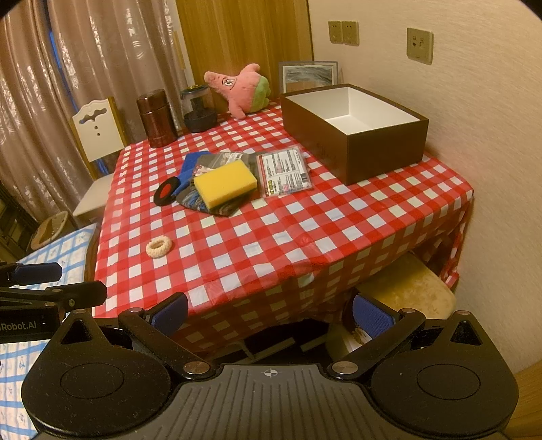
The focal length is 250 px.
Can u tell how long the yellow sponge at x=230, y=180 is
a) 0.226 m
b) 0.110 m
b
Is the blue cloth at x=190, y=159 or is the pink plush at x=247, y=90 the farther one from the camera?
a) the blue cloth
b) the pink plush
b
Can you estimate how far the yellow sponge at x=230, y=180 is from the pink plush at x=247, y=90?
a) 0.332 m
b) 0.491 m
b
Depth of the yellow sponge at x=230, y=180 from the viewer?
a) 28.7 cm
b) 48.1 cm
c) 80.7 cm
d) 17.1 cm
b
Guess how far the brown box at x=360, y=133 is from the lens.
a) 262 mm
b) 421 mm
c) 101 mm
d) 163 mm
b
